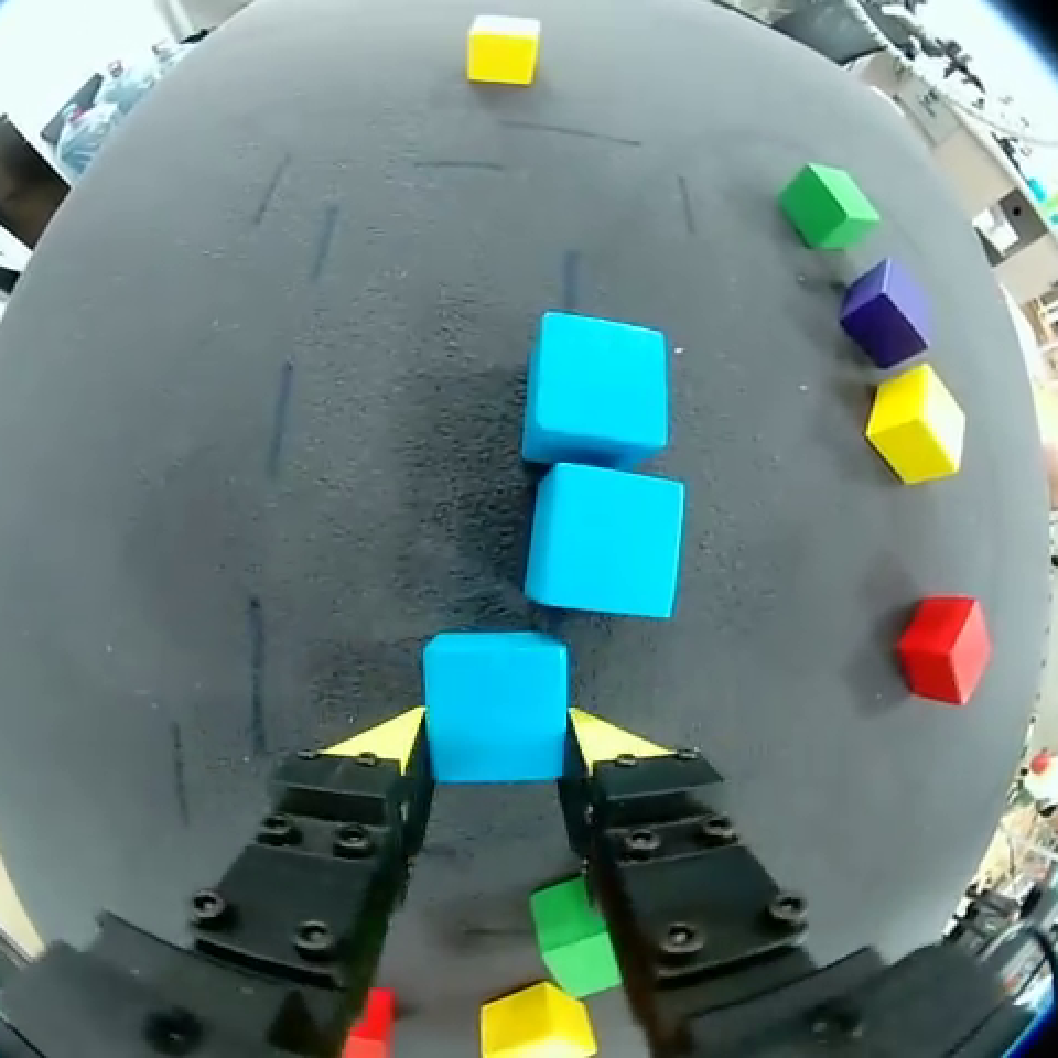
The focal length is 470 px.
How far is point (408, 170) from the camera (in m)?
0.13
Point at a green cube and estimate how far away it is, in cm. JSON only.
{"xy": [829, 210], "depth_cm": 11.4}
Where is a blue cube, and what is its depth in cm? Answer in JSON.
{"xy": [609, 527], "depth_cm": 9.4}
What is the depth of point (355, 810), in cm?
6.5
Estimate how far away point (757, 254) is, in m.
0.13
